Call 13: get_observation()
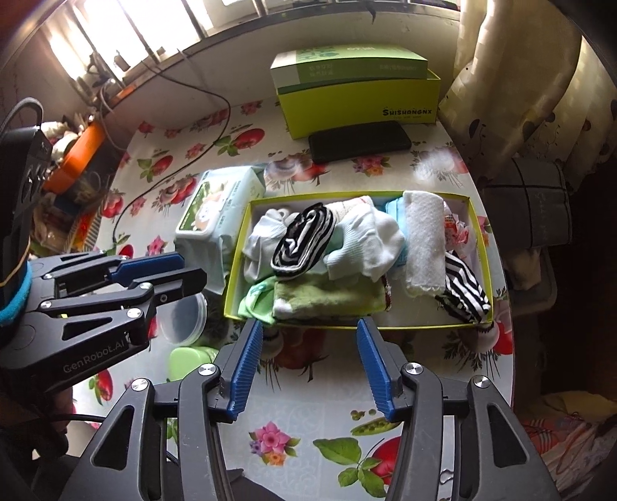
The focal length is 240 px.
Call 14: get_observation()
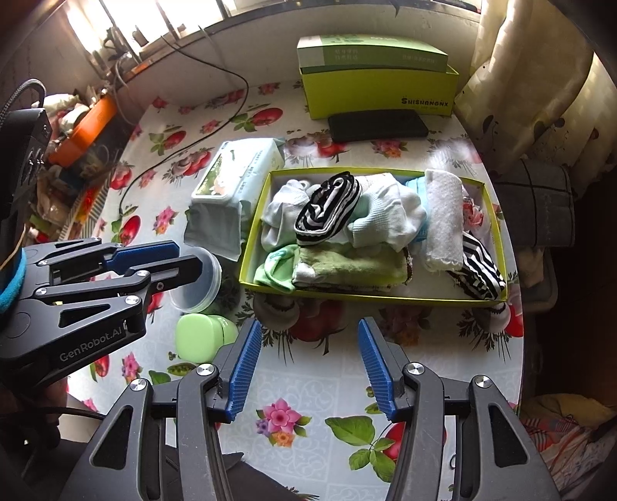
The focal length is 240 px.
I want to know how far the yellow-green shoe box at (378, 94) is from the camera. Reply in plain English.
About 31.7 cm from the camera.
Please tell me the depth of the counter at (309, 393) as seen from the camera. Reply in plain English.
Roughly 21.5 cm.
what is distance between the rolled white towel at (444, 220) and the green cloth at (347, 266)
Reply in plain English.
Estimated: 10.6 cm.
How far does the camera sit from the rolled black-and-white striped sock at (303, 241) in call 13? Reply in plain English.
About 21.1 cm.
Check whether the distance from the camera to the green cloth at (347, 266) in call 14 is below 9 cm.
No.
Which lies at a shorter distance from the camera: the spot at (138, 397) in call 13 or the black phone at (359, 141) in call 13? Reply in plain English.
The closer one is the spot at (138, 397) in call 13.
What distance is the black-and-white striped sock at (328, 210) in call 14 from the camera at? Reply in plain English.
Approximately 20.7 cm.
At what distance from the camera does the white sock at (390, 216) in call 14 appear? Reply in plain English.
Looks like 19.6 cm.
